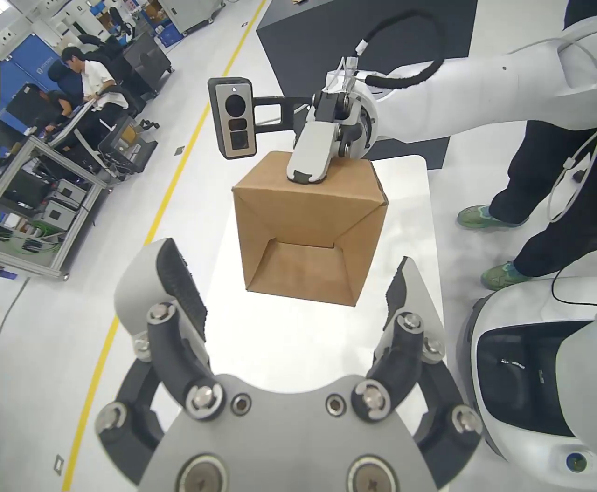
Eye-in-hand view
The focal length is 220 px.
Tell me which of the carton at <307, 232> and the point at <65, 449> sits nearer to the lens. The carton at <307, 232>
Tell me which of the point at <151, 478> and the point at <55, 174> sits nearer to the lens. The point at <151, 478>
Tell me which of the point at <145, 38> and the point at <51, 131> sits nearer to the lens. The point at <51, 131>
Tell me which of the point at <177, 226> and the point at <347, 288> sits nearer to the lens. The point at <347, 288>
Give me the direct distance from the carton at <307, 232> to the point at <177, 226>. 204 cm
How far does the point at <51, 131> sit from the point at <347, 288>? 347 cm
